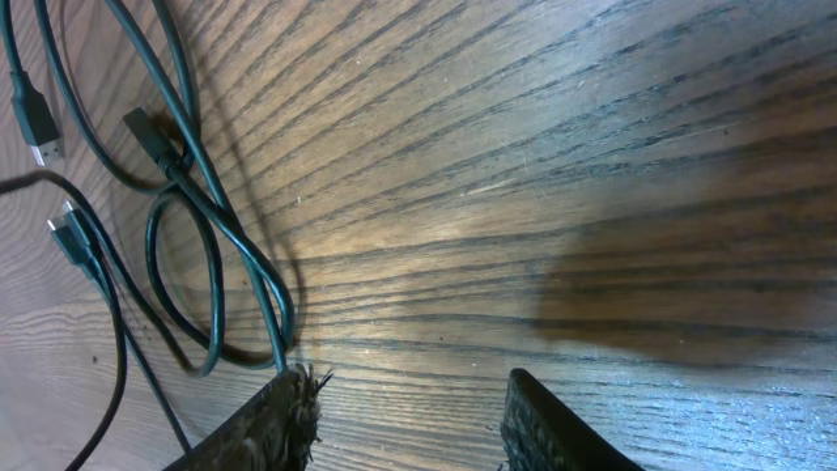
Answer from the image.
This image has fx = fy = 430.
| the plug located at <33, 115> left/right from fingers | 7.9 in left |
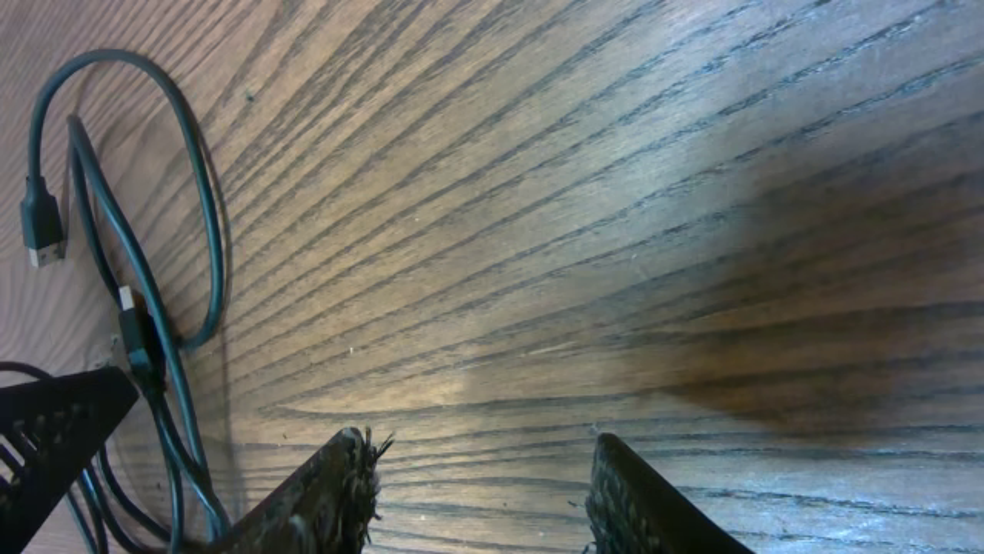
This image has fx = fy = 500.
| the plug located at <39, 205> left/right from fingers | 8.0 in left |
